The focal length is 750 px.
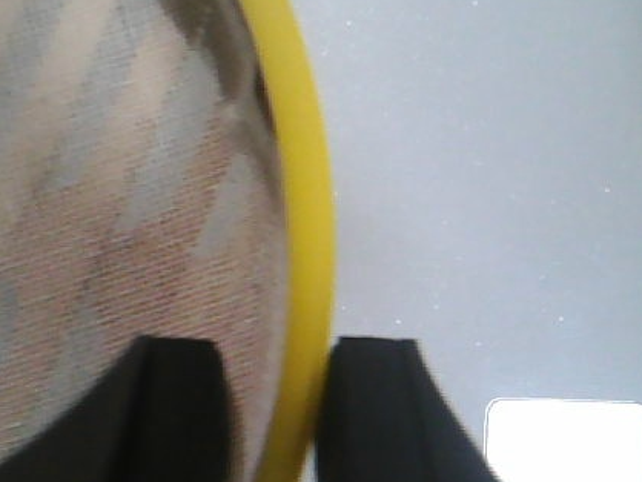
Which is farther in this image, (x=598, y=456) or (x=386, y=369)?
(x=598, y=456)

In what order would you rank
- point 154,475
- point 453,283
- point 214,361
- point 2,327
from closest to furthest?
1. point 154,475
2. point 214,361
3. point 2,327
4. point 453,283

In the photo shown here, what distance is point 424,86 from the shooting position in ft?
0.57

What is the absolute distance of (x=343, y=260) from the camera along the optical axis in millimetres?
175

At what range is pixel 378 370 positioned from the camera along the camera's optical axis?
0.10 meters

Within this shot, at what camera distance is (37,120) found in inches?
6.23

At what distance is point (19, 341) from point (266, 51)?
85 millimetres

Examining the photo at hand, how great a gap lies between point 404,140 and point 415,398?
8.8 cm

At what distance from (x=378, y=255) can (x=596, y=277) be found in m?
0.05

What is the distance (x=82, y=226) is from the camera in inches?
6.22

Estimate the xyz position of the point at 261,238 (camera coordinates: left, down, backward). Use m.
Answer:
(0.012, 0.000, -0.154)

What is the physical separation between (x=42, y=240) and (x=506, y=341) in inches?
4.22

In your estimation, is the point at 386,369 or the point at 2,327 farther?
the point at 2,327

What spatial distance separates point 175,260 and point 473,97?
7.8cm

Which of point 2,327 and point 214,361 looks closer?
point 214,361

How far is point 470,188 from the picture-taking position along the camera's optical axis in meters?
0.18

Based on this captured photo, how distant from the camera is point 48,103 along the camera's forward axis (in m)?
0.16

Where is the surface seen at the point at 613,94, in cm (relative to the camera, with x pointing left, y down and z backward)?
(-6.7, -3.4, -17.9)

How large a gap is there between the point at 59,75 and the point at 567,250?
12.1cm

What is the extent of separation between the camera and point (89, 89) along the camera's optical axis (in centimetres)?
15.8

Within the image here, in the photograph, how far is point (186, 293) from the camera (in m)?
0.15

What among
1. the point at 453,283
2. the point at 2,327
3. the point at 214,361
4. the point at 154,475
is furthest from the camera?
the point at 453,283

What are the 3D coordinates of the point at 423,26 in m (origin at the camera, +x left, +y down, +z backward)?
(-0.023, -0.049, -0.175)
